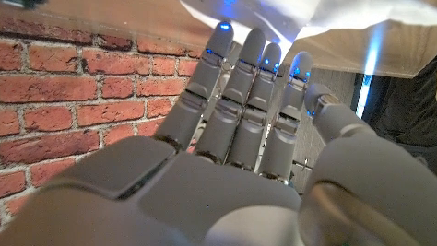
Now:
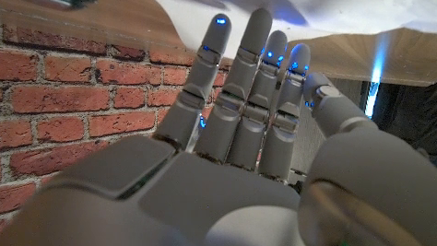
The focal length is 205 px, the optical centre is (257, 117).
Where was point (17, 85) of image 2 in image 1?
[1, 74]
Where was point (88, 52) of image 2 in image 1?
[73, 42]
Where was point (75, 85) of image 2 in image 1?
[61, 75]
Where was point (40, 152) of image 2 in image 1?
[28, 141]
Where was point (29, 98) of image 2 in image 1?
[15, 87]
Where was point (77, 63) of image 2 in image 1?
[63, 52]
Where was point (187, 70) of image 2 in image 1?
[177, 60]
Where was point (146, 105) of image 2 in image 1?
[134, 95]
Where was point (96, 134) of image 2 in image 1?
[84, 123]
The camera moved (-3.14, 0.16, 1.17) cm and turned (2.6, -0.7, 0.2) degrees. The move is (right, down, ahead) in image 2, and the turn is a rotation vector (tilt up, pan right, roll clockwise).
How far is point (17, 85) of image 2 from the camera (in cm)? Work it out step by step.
Same point in image 1: (1, 74)
Lens distortion: small
With the camera's turn undone = (1, 74) rotated by (-2.6, 0.7, -0.2) degrees = (9, 85)
Disparity in x = 9 - 17 = -8 px, too small to triangulate
Estimated depth ≈ 44.5 cm
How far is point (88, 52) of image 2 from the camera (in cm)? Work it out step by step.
Same point in image 1: (73, 42)
Lens distortion: small, but non-square pixels can throw off triangulation
Estimated depth ≈ 53.4 cm
